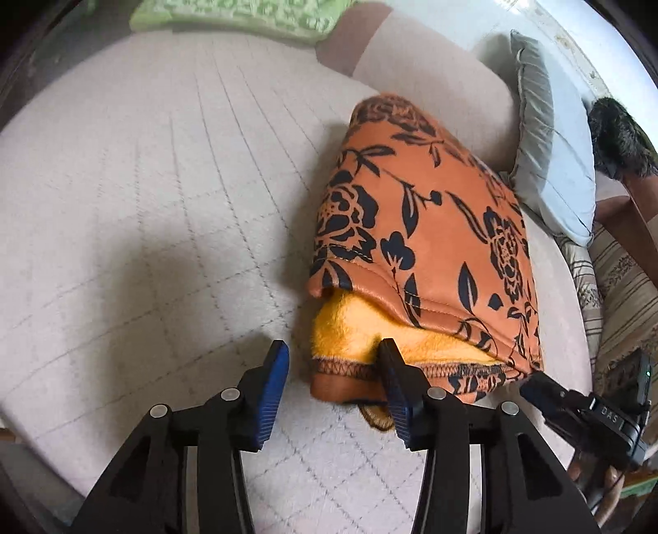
**In this picture, how far from the camera is pixel column 264, row 373?**
Pixel column 264, row 373 is at a depth of 0.091 metres.

**Tell me the distance between the camera and pixel column 334, row 398.**
By my estimate, pixel column 334, row 398 is 0.110 metres from the camera.

**Camera distance of pixel column 378, row 320?**
The distance from the camera to pixel column 378, row 320 comes out to 0.121 metres.

**Work out how far pixel column 235, row 403 is from the camera's viewpoint.**
In camera coordinates, pixel column 235, row 403 has a depth of 0.072 metres.

**Can you tell if pixel column 236, row 407 is more than 0.04 metres away from the camera?**
yep

